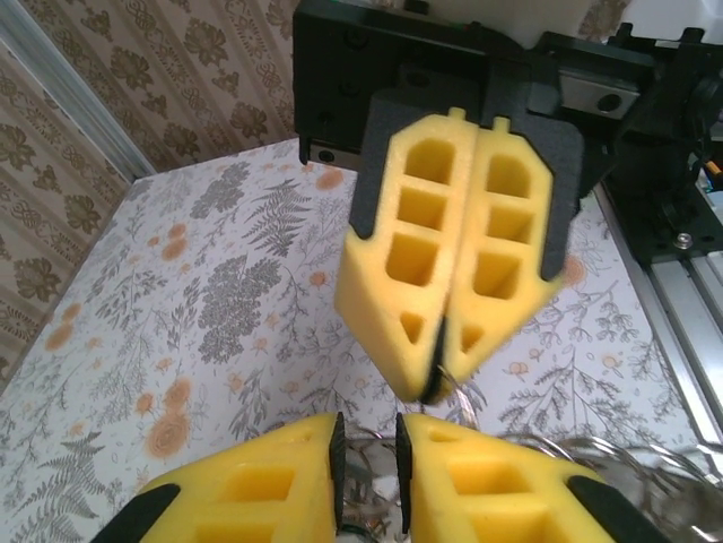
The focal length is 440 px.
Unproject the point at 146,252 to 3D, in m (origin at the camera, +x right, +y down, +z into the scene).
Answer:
(-0.316, -0.028, 0.632)

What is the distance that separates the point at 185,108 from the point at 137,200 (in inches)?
7.03

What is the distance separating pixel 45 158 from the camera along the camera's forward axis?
67.9cm

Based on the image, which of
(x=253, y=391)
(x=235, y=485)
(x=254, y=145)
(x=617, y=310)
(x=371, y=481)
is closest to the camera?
(x=235, y=485)

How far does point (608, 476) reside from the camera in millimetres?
286

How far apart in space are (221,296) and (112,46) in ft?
1.520

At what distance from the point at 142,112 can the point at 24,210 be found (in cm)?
25.0

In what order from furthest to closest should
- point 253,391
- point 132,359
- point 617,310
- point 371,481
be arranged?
point 132,359 > point 253,391 > point 617,310 > point 371,481

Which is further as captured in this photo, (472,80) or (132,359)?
(132,359)

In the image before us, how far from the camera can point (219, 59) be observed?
2.226 feet

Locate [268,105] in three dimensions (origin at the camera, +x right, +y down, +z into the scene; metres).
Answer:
(-0.163, -0.279, 0.735)

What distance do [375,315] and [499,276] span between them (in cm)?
3.2

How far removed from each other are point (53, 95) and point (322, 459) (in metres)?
0.866

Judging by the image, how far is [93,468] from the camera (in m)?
0.420

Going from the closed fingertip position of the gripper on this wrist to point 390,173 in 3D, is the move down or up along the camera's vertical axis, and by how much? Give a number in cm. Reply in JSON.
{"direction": "up", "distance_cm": 5.6}

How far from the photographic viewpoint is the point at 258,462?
0.070 meters

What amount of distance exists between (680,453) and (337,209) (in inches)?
16.38

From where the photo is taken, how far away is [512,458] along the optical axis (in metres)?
0.069

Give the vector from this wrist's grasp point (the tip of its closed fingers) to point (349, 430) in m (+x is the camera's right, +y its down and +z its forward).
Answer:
(-0.015, 0.097, 0.272)

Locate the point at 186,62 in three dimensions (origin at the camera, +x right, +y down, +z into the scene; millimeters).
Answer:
(-280, -328, 685)

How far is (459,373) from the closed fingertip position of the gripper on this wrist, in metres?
0.022

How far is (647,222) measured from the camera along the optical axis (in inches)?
15.55

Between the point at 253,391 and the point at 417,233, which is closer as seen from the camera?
the point at 417,233

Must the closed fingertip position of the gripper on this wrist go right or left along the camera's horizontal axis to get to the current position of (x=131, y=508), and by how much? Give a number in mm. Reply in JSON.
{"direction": "left", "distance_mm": 33}

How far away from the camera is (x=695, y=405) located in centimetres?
30.0

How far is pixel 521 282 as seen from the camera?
0.319 ft

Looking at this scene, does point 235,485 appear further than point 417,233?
No
